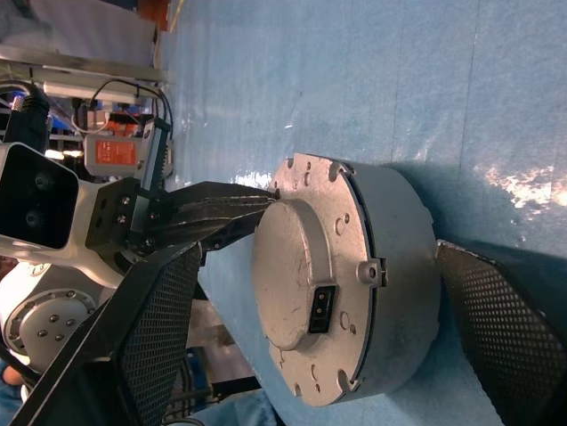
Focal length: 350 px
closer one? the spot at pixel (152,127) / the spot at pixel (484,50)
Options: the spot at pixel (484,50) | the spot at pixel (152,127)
the spot at pixel (484,50)

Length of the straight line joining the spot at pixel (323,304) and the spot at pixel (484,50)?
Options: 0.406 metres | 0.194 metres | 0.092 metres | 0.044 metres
0.092 metres

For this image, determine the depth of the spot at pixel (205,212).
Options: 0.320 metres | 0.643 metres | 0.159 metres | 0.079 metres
0.159 metres

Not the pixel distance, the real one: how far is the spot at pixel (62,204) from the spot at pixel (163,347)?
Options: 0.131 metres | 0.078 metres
0.131 metres

